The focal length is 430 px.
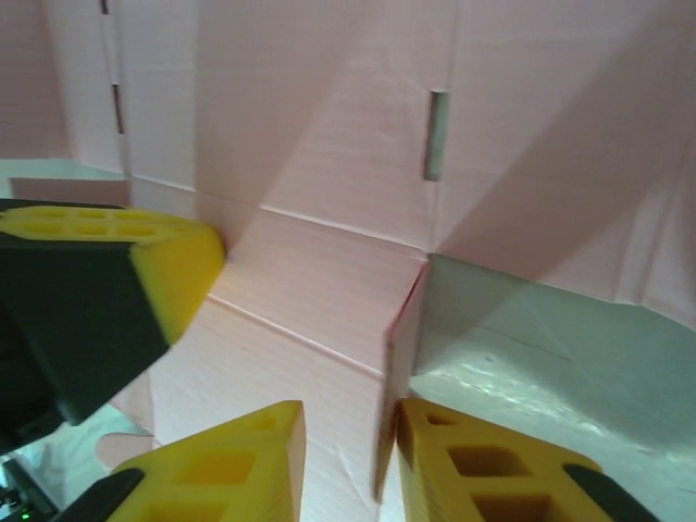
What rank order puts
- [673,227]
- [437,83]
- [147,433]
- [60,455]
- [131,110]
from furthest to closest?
[60,455], [147,433], [131,110], [437,83], [673,227]

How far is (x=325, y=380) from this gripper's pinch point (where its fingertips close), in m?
0.050

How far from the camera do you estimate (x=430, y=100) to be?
3.94 inches

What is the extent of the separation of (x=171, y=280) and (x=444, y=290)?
0.079m

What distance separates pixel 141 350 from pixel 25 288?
35 millimetres

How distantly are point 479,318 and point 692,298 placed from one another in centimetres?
4.1

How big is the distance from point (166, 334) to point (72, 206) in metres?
0.060

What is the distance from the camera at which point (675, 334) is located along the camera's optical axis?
0.081 m

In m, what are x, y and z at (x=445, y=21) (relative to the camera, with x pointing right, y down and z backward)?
(0.023, -0.053, -0.094)

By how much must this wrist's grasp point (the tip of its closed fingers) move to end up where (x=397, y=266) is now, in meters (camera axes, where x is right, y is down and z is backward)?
(0.013, -0.034, -0.023)

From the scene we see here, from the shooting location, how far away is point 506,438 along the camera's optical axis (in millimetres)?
71

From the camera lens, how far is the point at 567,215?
88 millimetres

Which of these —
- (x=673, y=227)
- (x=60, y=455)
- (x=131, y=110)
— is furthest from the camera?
(x=60, y=455)

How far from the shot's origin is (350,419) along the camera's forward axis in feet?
0.457

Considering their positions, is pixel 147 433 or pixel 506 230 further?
pixel 147 433

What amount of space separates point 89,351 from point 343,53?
10.6 cm

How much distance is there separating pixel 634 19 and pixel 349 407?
0.121 metres

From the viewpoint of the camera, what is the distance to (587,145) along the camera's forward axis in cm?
8.3

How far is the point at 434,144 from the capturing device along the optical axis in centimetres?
10.2

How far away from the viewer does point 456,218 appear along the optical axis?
0.336ft

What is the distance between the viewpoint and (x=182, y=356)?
0.197 metres

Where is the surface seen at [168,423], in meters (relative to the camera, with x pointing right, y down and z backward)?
(-0.092, 0.085, -0.223)

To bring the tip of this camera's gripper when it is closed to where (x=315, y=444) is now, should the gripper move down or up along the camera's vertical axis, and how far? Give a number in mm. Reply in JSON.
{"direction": "down", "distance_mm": 30}

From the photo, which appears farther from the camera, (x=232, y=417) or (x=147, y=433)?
(x=147, y=433)

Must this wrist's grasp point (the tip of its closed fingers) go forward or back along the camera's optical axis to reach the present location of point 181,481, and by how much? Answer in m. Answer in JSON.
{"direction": "back", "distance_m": 0.031}

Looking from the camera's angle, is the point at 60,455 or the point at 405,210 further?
the point at 60,455

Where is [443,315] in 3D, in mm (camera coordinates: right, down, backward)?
(26, 14, -111)
